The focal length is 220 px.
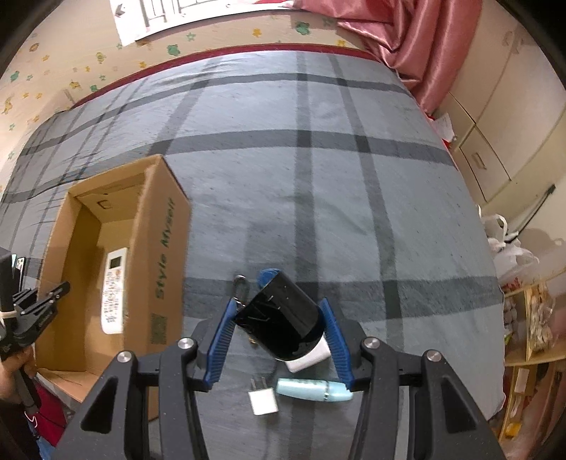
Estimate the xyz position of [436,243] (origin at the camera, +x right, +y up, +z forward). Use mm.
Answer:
(251, 2, 281)

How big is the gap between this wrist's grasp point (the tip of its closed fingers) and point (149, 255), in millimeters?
151

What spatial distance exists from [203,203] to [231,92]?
0.375 m

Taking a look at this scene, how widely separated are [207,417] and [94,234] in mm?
366

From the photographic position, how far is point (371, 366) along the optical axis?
0.067 m

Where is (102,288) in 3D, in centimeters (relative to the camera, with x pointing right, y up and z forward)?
(-29.8, -7.3, 27.2)

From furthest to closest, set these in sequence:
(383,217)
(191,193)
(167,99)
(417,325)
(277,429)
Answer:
1. (167,99)
2. (191,193)
3. (383,217)
4. (417,325)
5. (277,429)

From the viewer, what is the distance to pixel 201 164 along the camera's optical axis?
361 mm

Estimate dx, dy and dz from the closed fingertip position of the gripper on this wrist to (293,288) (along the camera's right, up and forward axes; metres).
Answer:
(0.007, 0.012, -0.008)

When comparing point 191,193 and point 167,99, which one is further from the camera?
point 167,99

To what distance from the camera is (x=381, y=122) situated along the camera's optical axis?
406mm

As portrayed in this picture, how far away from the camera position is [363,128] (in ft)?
1.298

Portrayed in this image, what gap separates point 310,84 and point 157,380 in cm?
65.6

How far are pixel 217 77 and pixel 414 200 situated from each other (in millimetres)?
645

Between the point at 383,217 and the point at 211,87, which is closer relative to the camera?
the point at 383,217

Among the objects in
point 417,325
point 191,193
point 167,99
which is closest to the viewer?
point 417,325

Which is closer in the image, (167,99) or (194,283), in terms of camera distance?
(194,283)

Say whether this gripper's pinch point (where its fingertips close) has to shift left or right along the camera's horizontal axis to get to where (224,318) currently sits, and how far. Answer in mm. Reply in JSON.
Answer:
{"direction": "left", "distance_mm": 28}

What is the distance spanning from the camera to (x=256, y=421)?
0.199 meters

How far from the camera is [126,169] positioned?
22.6 cm

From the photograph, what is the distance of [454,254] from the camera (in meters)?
0.269

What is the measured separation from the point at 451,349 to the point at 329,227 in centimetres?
26.2

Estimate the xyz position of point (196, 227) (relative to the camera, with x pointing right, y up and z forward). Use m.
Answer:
(-0.123, 0.027, 0.308)

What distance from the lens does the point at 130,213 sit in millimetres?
310

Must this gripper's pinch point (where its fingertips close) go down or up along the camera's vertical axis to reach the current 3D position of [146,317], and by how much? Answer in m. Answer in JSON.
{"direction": "down", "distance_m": 0.033}

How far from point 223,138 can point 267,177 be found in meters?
0.145

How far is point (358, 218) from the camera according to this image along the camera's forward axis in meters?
0.306
